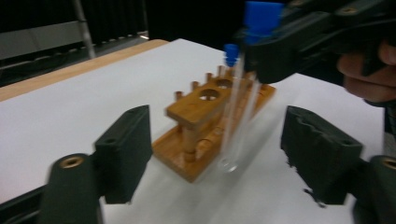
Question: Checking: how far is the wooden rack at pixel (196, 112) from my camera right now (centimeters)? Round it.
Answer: 18 cm.

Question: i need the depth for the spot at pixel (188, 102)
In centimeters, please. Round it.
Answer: 19 cm.

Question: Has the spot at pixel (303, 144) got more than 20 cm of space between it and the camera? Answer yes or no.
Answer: No.

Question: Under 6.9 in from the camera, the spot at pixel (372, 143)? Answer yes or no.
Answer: No.

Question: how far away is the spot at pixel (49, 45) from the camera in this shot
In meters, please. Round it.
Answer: 1.46 m.

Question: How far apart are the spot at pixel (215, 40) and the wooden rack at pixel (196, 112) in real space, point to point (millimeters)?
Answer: 1024 mm.

